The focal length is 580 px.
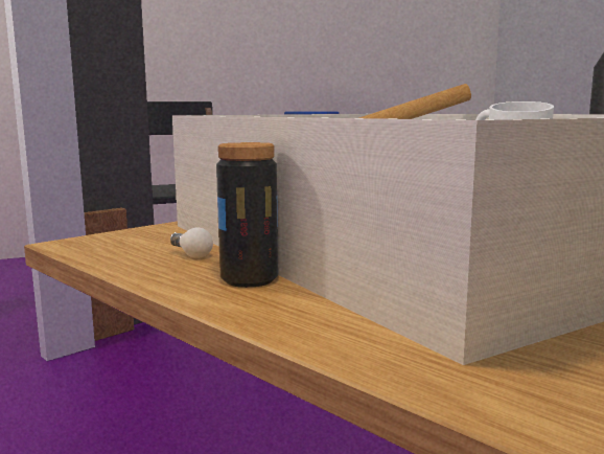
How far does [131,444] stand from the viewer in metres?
1.44

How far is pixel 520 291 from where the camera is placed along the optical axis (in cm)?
43.3

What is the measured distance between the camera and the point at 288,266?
2.030 ft

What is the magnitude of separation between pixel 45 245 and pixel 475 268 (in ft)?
1.99

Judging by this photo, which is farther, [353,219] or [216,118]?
[216,118]

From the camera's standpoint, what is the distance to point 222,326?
19.24 inches

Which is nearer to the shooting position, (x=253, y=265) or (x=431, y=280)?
(x=431, y=280)

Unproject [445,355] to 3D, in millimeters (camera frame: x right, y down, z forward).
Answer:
(105, 94, 427)

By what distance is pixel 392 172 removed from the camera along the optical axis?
45.8 centimetres

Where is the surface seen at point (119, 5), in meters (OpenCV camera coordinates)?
(-0.633, -0.767, 2.037)

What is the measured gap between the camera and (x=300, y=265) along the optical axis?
597mm

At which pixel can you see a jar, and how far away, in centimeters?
[247,213], 57.7 centimeters

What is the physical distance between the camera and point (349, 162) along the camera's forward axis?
505 millimetres

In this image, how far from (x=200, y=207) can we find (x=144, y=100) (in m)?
1.46

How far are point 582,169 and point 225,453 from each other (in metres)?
1.19

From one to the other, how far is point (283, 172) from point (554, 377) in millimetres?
326

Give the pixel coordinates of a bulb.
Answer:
[193,242]

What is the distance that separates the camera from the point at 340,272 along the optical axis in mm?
536

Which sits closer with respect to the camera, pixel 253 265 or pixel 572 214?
pixel 572 214
